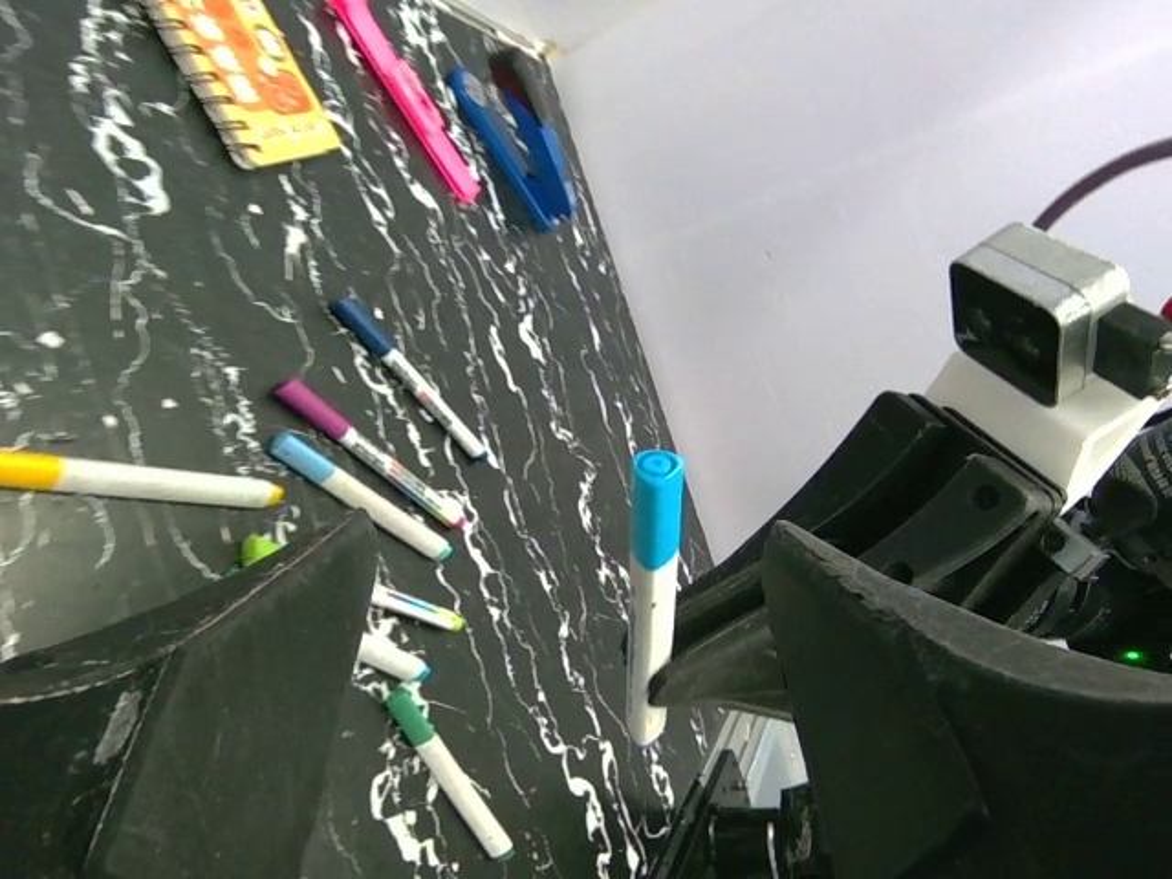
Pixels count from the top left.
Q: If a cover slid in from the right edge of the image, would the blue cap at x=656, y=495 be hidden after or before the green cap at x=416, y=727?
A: Before.
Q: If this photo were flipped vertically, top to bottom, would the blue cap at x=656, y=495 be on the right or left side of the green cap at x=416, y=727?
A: Right.
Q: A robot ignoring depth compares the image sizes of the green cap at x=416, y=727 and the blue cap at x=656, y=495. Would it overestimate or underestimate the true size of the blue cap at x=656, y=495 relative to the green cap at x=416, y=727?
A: Overestimate.
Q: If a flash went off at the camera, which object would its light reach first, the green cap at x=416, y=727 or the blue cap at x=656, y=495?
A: The blue cap.
